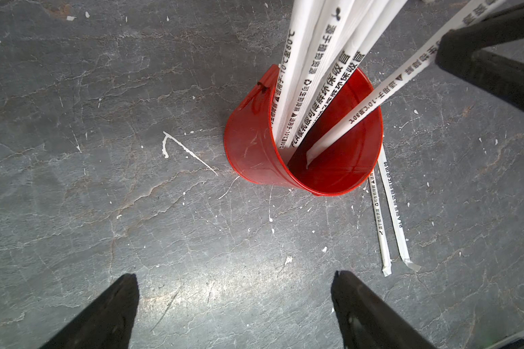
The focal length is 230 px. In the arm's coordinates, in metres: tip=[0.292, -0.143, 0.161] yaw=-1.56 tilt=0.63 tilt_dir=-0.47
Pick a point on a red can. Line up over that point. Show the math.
Red can: pixel (264, 155)
Spot straight below the gripper: (190, 224)
Error right in the image ≈ 0.042 m
Error up in the image ≈ 0.060 m
Image right, in the arm's axes = (cos(yaw), sin(yaw)) = (cos(-1.56), sin(-1.56)) = (0.011, -1.000)
Image up, in the arm's axes = (-sin(yaw), cos(yaw)) = (1.000, 0.011)
Move = error right · image right + error up · image up = 0.042 · (0.011, -1.000) + 0.060 · (1.000, 0.011) = (0.060, -0.041) m
Target = tip + move = (0.292, -0.143) + (0.060, -0.041) = (0.352, -0.184) m
Length of the move = √(0.060² + (-0.041)²) = 0.073 m
Lined up to begin with (within 0.02 m)? 0.073 ≥ 0.02, so no
